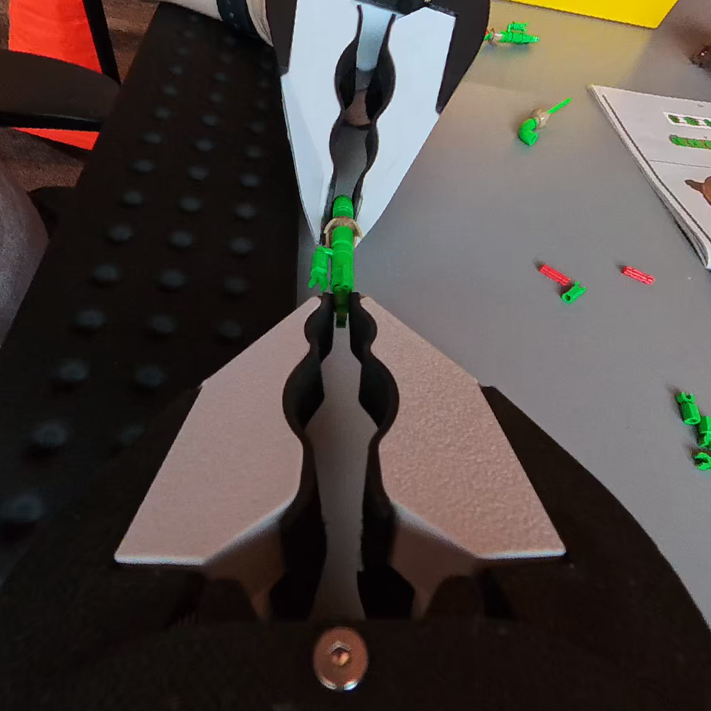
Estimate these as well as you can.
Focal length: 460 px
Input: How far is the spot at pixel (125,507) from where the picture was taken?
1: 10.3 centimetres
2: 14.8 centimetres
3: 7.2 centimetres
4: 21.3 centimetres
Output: 3
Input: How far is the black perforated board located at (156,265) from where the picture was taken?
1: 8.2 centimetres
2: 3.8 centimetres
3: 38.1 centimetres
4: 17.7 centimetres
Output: 4
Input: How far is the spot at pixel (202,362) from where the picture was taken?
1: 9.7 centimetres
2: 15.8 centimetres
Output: 2
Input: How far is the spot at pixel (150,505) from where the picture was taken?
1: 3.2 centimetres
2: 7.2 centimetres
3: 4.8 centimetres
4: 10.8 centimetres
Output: 2
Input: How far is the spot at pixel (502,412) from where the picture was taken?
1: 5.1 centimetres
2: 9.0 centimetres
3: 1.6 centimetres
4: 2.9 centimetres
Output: 2
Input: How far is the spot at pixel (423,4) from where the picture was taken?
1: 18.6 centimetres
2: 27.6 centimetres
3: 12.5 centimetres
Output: 1
